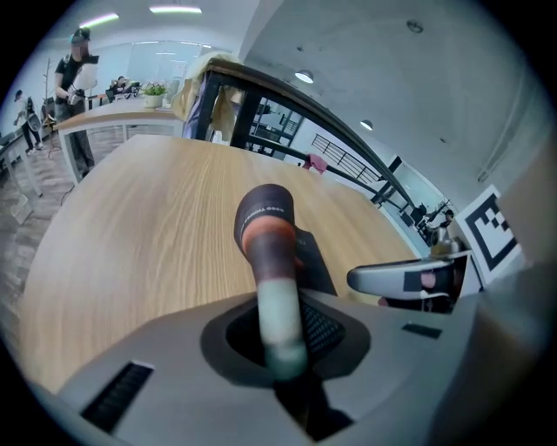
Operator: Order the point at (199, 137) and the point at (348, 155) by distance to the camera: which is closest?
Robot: the point at (199, 137)
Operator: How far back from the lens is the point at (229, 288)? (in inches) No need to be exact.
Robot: 5 in
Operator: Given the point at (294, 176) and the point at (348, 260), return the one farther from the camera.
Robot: the point at (294, 176)
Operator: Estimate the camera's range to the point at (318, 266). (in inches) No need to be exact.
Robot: 7 in
